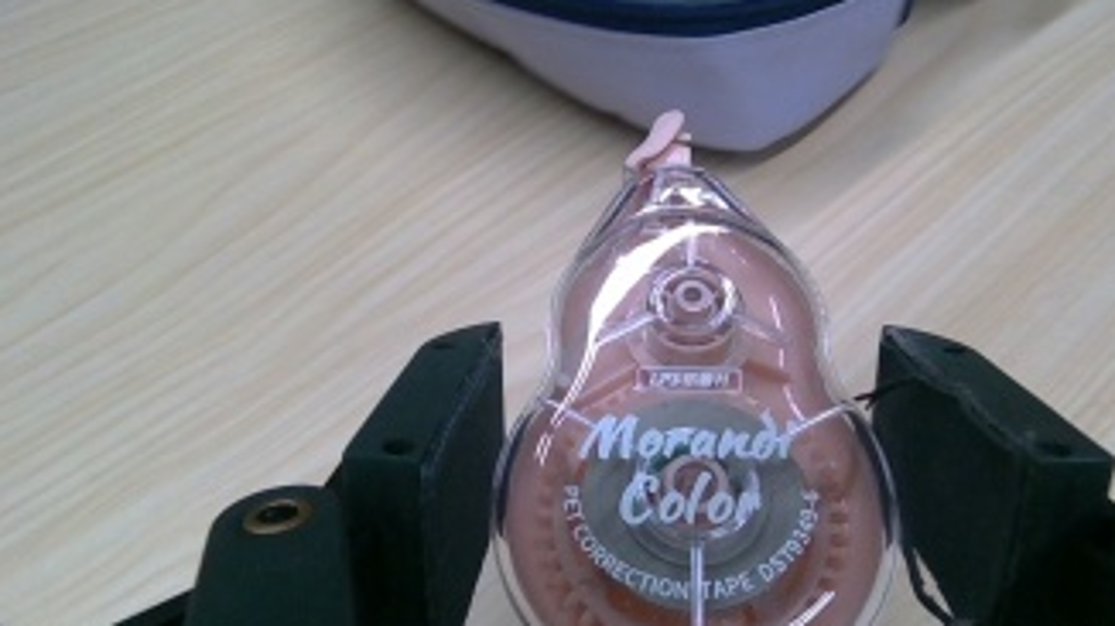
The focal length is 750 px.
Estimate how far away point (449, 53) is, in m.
0.268
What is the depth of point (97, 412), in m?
0.188
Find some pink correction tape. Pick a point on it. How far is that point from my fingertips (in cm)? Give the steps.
Where the fingertips would meet: at (693, 395), depth ≈ 11.4 cm
Pink correction tape: at (692, 518), depth ≈ 7.6 cm
Ahead = object depth - fingertip depth = 7.6 - 11.4 = -3.8 cm
Right of the fingertips ≈ -0.3 cm
Down from the fingertips ≈ 1.0 cm
Total distance = √(ahead² + right² + down²) = √((-3.8)² + (-0.3)² + 1.0²) = 3.9 cm
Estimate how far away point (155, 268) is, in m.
0.216
